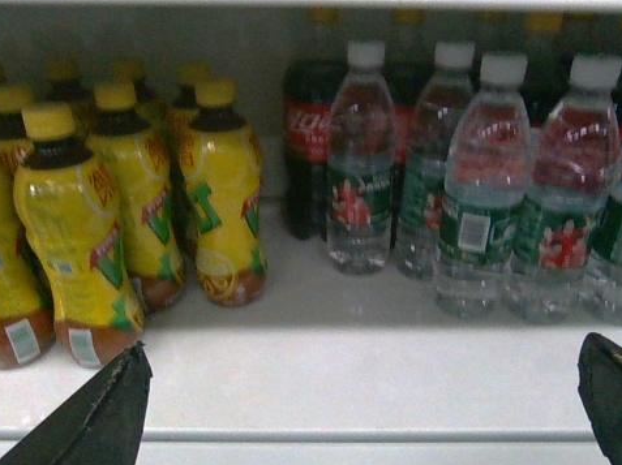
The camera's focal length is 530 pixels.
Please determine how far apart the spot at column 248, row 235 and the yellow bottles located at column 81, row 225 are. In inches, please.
5.6 in.

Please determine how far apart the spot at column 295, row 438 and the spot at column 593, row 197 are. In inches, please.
11.2 in.

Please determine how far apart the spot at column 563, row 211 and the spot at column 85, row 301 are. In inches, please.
14.3 in.

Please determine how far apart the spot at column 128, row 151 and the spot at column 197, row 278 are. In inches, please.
5.3 in.

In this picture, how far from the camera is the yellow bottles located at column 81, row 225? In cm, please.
34.9 cm.

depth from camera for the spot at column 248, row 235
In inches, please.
17.8 in.

